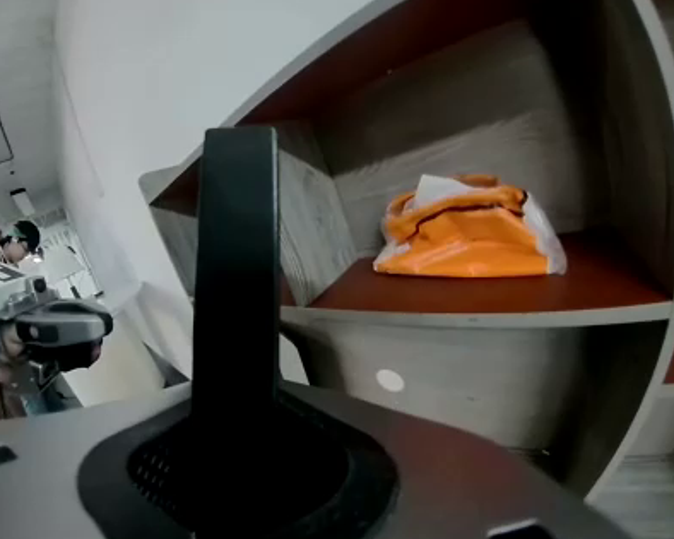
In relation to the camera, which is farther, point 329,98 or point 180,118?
point 180,118

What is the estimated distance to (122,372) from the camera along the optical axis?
2.439ft

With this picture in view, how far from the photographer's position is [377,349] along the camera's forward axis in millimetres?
438

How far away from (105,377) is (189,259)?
2.354 ft

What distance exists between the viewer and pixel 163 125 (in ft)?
1.538

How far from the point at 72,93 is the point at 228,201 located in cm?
178.1

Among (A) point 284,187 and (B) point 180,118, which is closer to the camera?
(A) point 284,187

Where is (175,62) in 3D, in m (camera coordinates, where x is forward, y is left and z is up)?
(0.360, 0.296, 0.429)

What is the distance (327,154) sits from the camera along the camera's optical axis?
12.99 inches

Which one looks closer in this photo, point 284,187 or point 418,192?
point 418,192

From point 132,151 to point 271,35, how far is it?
0.668 m

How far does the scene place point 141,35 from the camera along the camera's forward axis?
0.359 metres

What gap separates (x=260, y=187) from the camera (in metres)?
0.083

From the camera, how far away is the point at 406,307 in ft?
0.735

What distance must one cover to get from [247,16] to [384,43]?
0.869 feet

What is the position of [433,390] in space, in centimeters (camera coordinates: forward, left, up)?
(41.3, -16.3, -19.3)

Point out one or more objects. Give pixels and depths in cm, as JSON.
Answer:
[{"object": "orange bag", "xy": [461, 228], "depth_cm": 23.5}]

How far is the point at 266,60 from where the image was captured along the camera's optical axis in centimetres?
29.1
